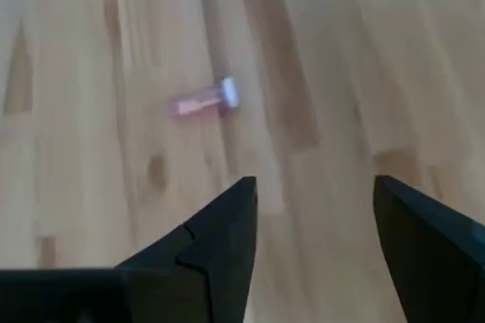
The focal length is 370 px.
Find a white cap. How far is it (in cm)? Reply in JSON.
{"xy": [229, 87], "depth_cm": 34.1}
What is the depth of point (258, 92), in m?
0.361
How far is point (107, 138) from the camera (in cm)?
35.4
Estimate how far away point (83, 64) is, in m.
0.378
